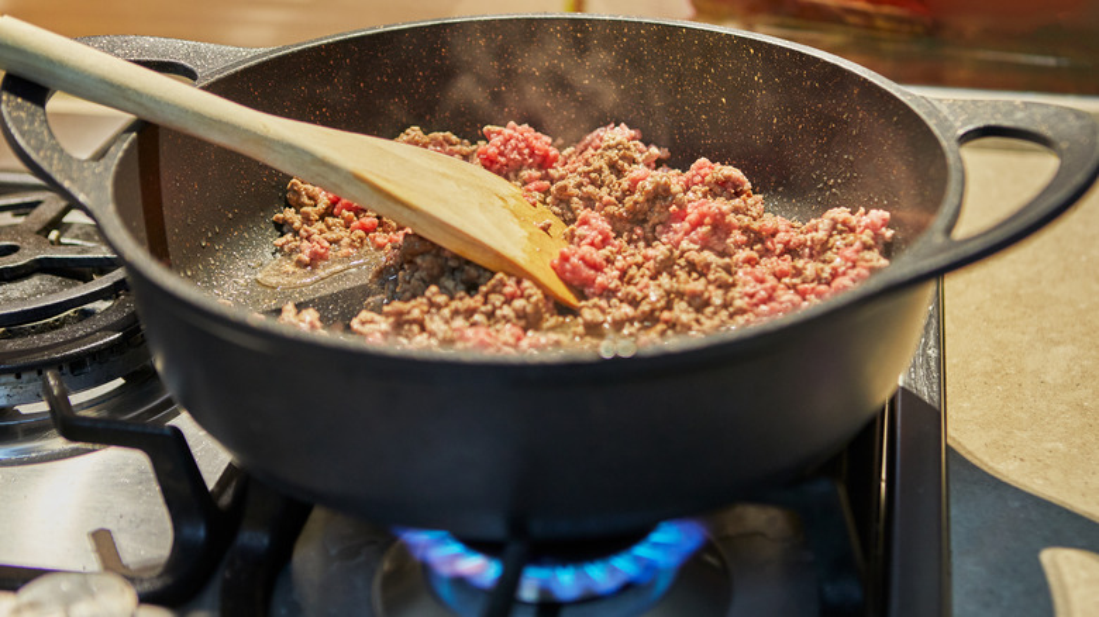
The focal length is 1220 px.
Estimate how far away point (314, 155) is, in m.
0.429
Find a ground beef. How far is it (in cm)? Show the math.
Pixel: (609, 254)
Edge pixels: (283, 250), (888, 241)
Span in pixels = √((888 − 283)² + (250 − 241)²) = 605 px
Actual span ≈ 23.3 cm
Distance = focal length × actual span ÷ span in pixels = 1220 × 23.3 ÷ 605 = 47.0 cm
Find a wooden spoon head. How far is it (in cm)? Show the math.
Pixel: (445, 204)
Edge pixels: (307, 126), (578, 300)
Span in pixels = √((578 − 307)² + (300 − 126)²) = 322 px
Actual span ≈ 11.9 cm
Distance = focal length × actual span ÷ span in pixels = 1220 × 11.9 ÷ 322 = 45.1 cm
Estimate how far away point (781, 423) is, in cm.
33.7
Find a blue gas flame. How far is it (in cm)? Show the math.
Pixel: (564, 576)
Edge pixels: (423, 562), (702, 543)
Span in pixels = √((702 − 423)² + (562 − 543)²) = 280 px
Actual span ≈ 8.7 cm
Distance = focal length × actual span ÷ span in pixels = 1220 × 8.7 ÷ 280 = 37.9 cm
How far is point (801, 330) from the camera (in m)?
0.316
